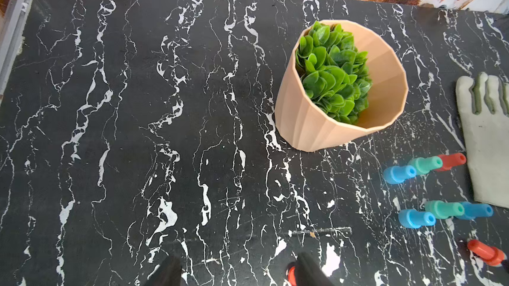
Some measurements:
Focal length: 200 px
1. How far in the gripper's pointing direction does the beige pot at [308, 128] lie beyond the fingertips?
15.4 centimetres
2. how much up/down does the arm need to go, in the gripper's frame, to face the beige pot straight on
up 0.7 centimetres
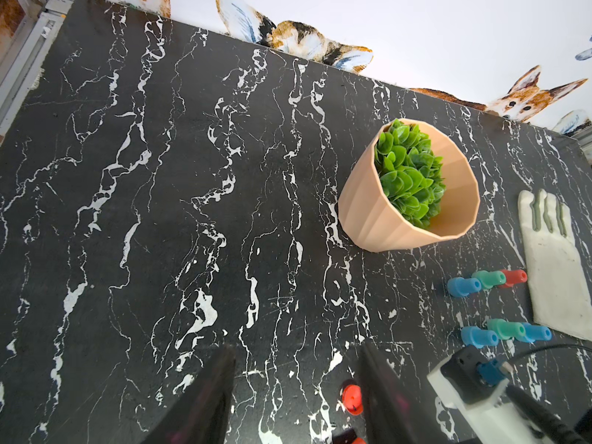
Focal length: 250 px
3. How far in the gripper's pointing direction does the red cap at [352, 392] lie beyond the fingertips?
10.4 centimetres
4. how much up/down does the arm need to go, in the gripper's frame, to face the red cap at [352, 392] straight on
down 20.4 centimetres
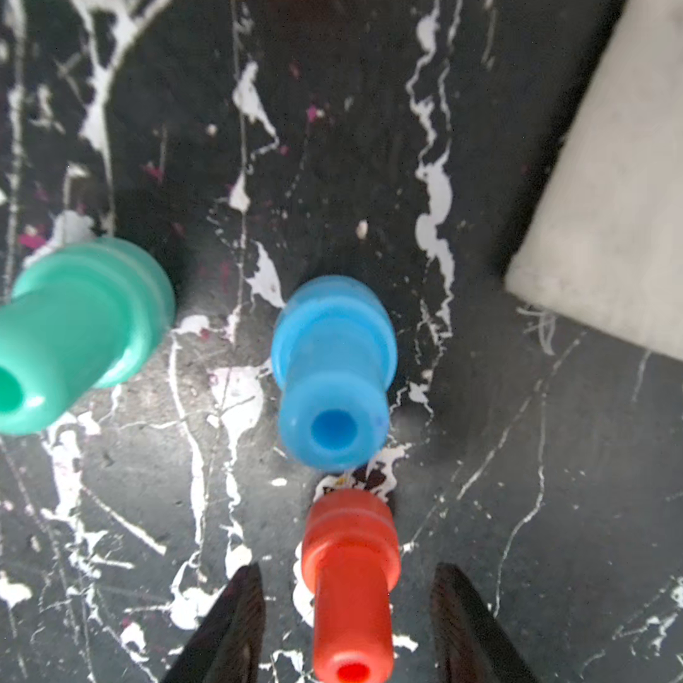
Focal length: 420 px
5. How far in the gripper's pointing direction does the red cap at [350, 543] lie beyond the fingertips?
1.1 centimetres
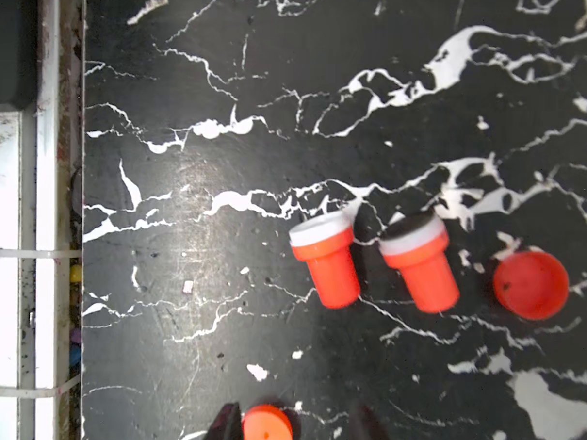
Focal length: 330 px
6. How far in the gripper's pointing direction does the small red cap at [531, 278] lie beyond the fingertips?
5.4 centimetres
